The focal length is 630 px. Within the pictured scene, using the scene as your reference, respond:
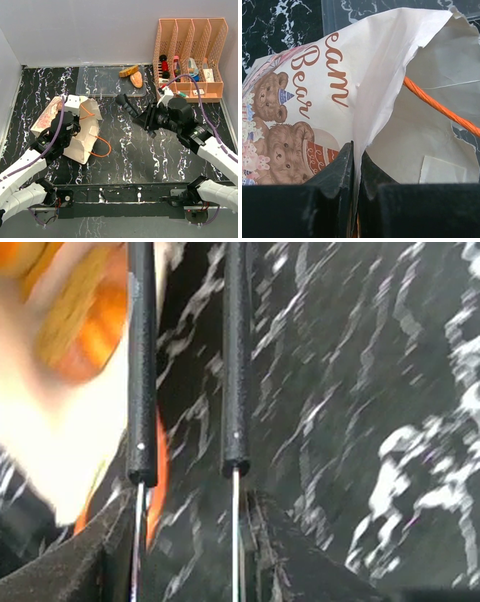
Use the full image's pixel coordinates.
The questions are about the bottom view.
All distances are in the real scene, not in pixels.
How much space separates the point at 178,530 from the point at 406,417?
0.581ft

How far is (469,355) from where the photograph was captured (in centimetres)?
33.8

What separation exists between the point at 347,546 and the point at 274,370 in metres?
0.123

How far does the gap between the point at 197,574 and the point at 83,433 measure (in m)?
0.122

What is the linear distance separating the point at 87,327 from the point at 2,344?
5.6cm

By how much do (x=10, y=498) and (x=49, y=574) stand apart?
0.496 meters

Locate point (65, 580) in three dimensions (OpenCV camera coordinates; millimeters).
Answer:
(-25, 22, 88)

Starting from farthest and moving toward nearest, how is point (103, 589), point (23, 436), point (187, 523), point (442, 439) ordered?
point (187, 523)
point (23, 436)
point (442, 439)
point (103, 589)

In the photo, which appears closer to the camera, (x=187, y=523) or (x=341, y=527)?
(x=341, y=527)

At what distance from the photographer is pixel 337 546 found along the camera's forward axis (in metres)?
0.366

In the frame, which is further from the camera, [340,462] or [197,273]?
[197,273]

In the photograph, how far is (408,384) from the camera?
0.355 meters

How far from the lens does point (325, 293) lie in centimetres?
39.6

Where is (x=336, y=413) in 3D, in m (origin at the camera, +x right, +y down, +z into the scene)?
(0.057, -0.005, 0.379)

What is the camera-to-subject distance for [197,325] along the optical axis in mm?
453

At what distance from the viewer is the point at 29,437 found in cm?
40.2

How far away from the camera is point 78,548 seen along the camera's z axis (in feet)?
0.337

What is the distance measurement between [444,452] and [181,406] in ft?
0.627

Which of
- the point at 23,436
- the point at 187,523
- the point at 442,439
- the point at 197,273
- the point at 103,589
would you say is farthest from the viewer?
the point at 197,273

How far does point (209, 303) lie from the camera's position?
17.71 inches

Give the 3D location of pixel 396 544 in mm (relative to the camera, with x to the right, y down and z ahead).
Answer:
(86, 67, 345)

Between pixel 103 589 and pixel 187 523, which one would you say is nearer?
pixel 103 589

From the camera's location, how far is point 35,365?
1.353ft
